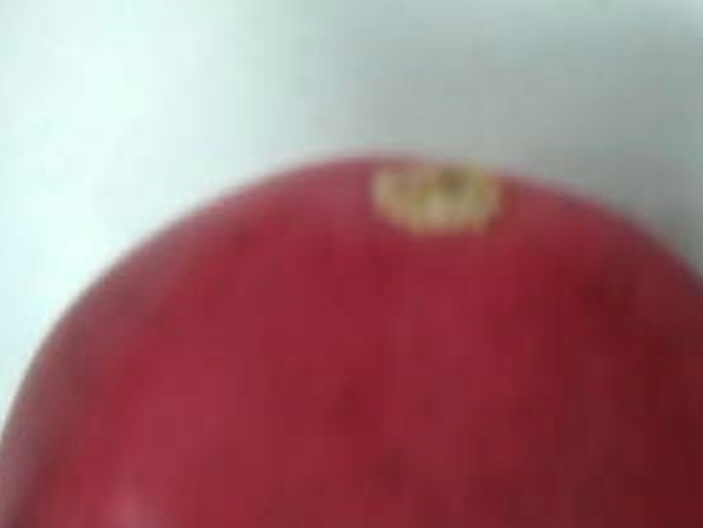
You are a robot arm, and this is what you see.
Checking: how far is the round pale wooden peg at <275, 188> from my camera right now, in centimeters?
I don't see a round pale wooden peg.
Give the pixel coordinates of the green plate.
There isn't a green plate in this view.
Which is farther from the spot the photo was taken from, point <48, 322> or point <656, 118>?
That would be point <48, 322>.
